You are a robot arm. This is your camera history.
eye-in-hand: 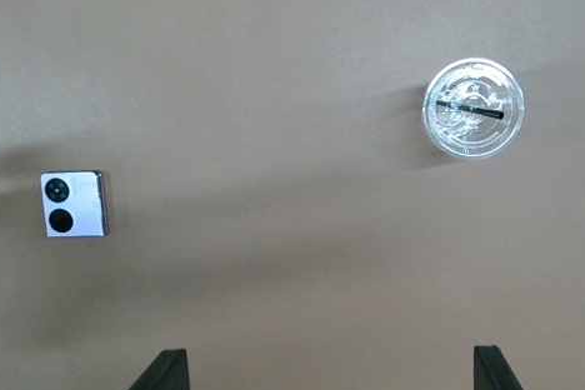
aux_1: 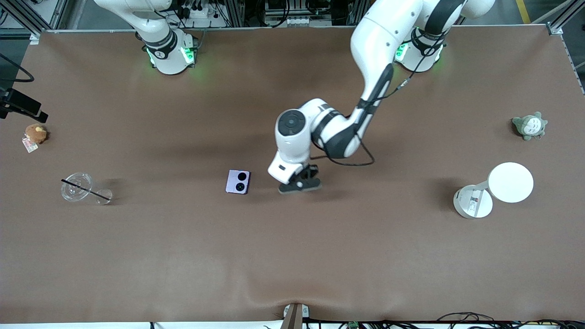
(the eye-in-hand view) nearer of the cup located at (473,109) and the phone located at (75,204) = the cup
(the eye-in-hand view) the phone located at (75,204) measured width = 81 millimeters
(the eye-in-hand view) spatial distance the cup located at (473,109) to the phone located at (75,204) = 511 millimeters
